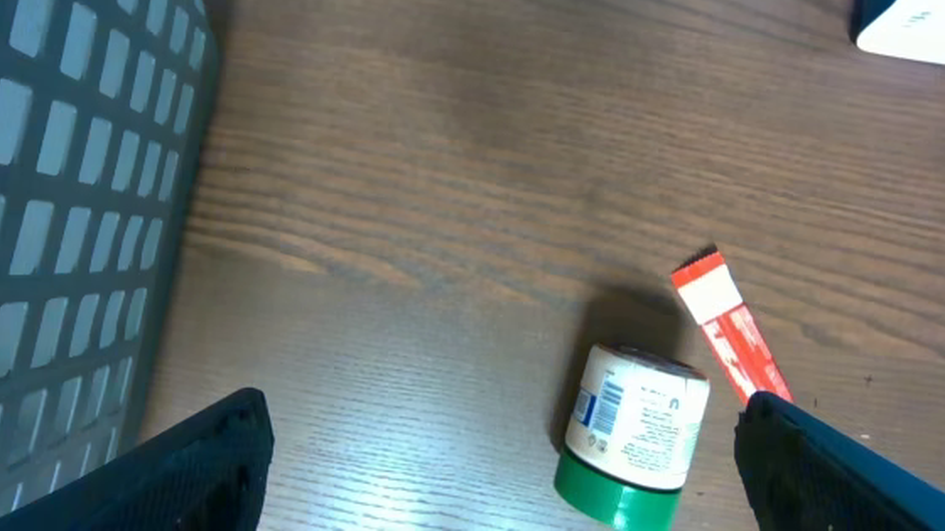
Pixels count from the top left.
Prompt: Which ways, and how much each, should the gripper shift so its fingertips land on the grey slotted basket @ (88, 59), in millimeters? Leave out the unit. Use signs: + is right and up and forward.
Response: (-154, 40, 139)

